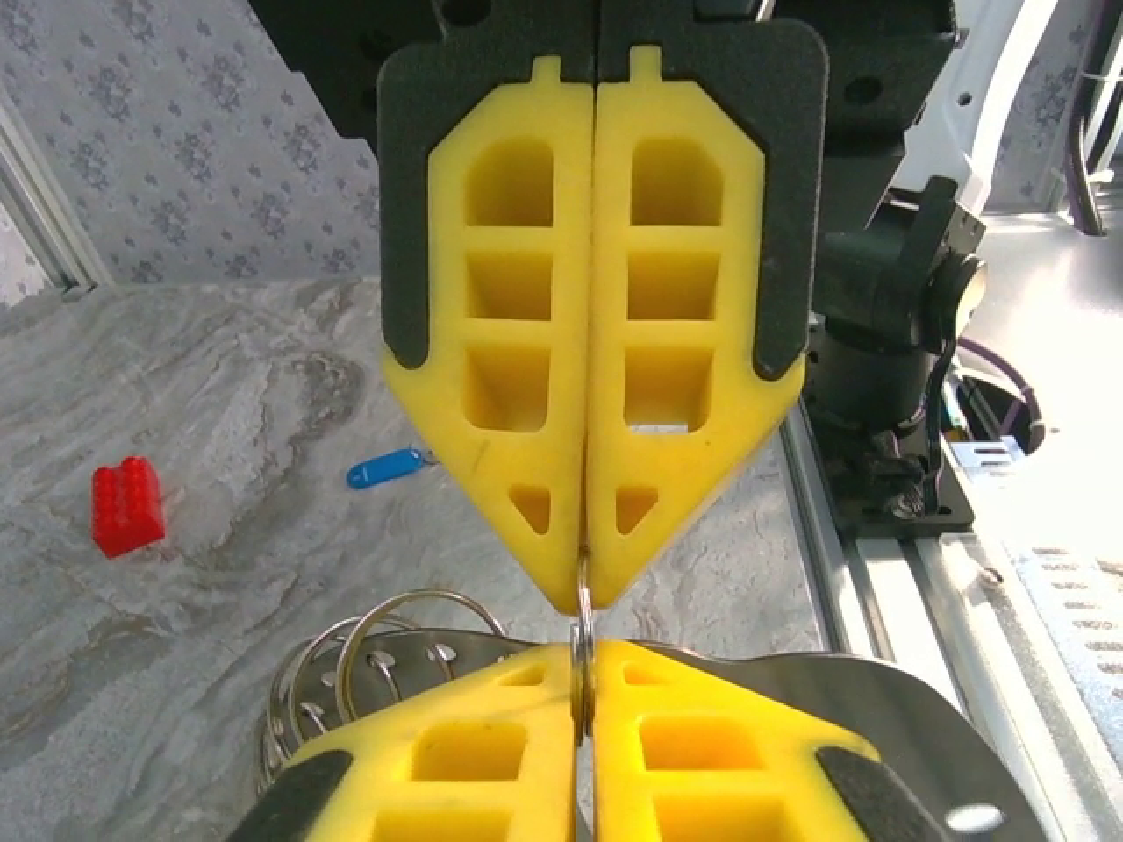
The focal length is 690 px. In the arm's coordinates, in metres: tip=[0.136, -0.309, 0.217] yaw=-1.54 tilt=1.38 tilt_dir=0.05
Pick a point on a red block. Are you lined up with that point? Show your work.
Red block: pixel (127, 492)
Spot straight below the gripper: (579, 681)
Gap right in the picture: about -0.288 m
Gap up in the picture: about 0.246 m
Picture right, in the arm's axes = (cos(yaw), sin(yaw)) = (cos(-1.54), sin(-1.54)) = (0.031, -1.000)
Picture up, in the arm's axes = (-sin(yaw), cos(yaw)) = (1.000, 0.031)
Move = gap right * picture right + gap up * picture up = -0.288 * (0.031, -1.000) + 0.246 * (1.000, 0.031) = (0.237, 0.296) m
Goal = tip + move = (0.136, -0.309) + (0.237, 0.296) = (0.373, -0.013) m
Distance to move = sqrt(0.237^2 + 0.296^2) = 0.379 m
Lined up (within 0.02 m)? 0.379 >= 0.02, so no
